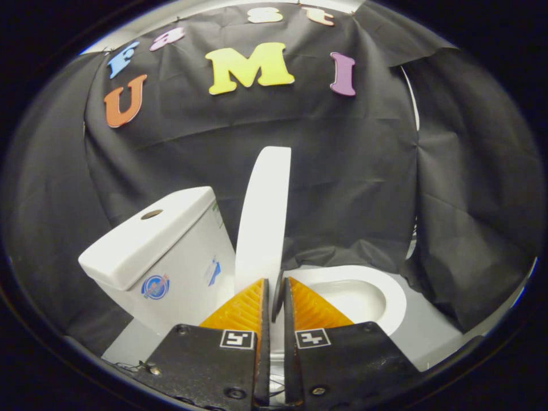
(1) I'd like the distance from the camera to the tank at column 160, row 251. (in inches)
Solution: Roughly 9.1 inches.
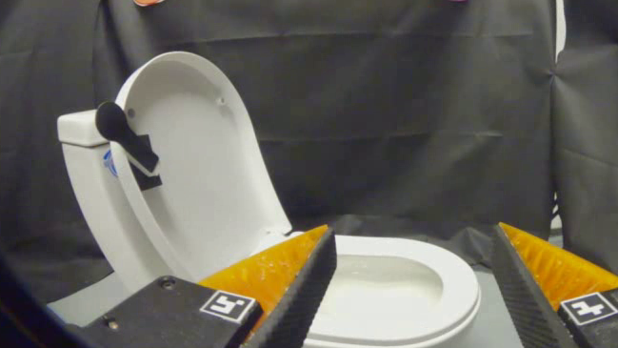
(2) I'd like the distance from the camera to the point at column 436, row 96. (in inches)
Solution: Roughly 37.2 inches.
